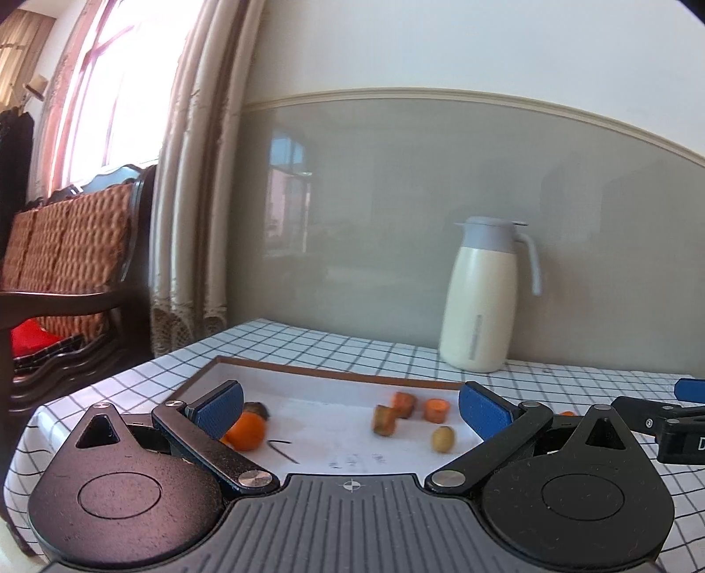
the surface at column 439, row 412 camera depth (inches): 14.8
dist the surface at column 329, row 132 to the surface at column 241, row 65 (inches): 12.3
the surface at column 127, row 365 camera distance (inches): 28.0
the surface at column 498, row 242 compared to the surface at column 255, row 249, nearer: surface at column 498, row 242
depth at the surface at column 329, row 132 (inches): 27.3
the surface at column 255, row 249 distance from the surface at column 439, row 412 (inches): 23.5
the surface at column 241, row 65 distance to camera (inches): 25.2
